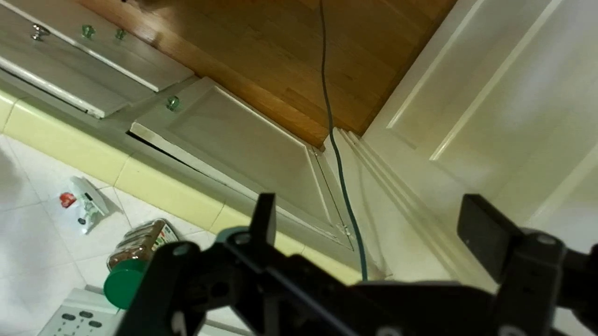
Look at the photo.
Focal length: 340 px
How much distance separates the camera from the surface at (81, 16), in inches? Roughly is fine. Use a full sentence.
From the viewpoint of this photo, the surface at (81, 16) is 41 in away.

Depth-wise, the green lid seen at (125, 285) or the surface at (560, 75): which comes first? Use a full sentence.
Measured from the camera, the closer of the green lid seen at (125, 285) and the surface at (560, 75) is the green lid seen at (125, 285).

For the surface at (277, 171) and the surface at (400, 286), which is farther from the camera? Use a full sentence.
From the camera's viewpoint, the farther of the surface at (277, 171) and the surface at (400, 286) is the surface at (277, 171).

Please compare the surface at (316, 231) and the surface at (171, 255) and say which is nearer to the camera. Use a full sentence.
Of the two, the surface at (316, 231) and the surface at (171, 255), the one nearest the camera is the surface at (171, 255).

